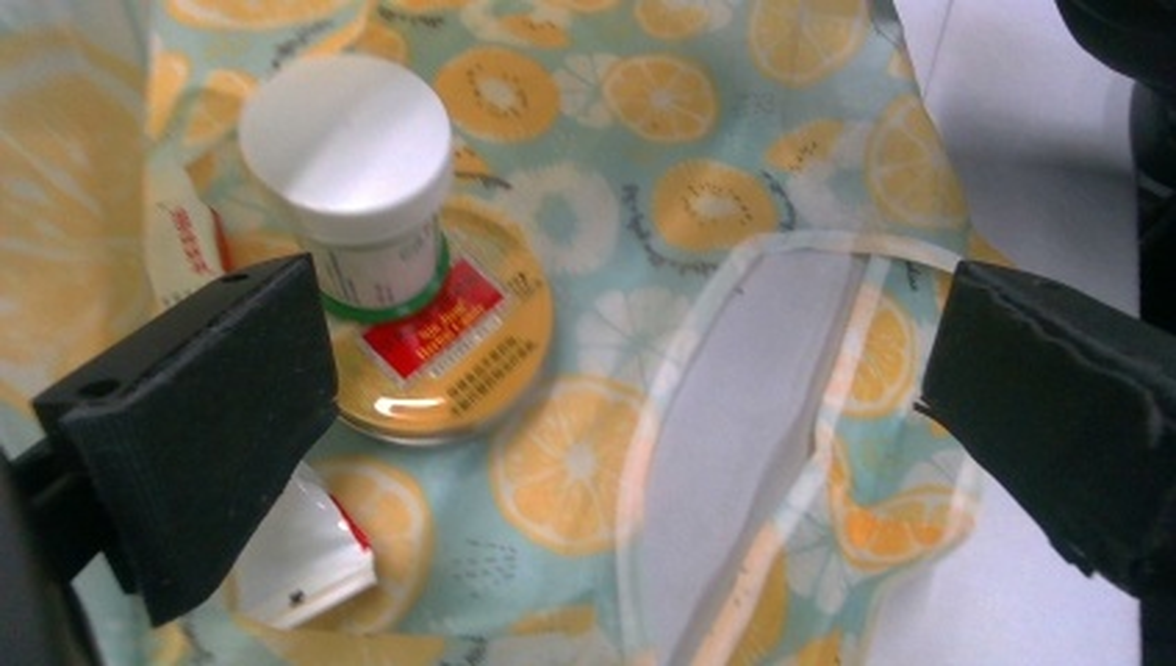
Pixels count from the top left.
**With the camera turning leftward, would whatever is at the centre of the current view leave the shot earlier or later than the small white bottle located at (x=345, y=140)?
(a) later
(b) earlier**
b

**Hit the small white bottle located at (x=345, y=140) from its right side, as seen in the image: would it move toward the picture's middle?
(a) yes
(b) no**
b

